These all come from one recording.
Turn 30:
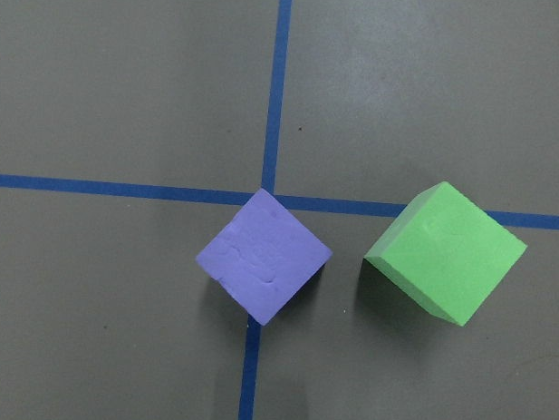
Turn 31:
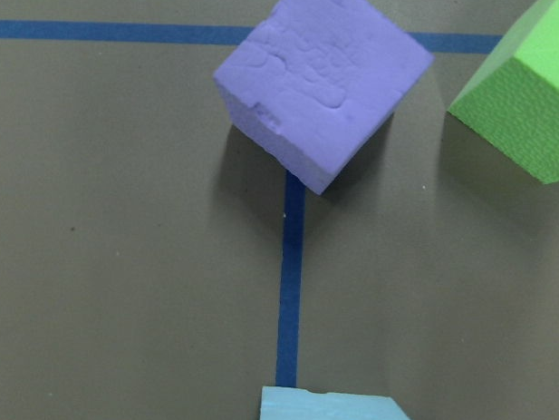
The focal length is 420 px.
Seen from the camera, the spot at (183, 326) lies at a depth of 0.203m.
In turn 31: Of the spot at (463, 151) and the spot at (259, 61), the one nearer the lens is the spot at (259, 61).
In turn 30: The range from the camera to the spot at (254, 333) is 0.301m.
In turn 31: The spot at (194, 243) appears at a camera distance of 0.207m.
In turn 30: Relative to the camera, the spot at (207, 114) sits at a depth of 0.322m.
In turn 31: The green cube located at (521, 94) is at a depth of 0.165m.
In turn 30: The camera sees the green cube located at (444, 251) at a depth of 0.241m.
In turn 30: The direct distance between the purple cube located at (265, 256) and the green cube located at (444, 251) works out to 0.104m.
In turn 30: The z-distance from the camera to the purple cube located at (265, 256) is 0.249m.
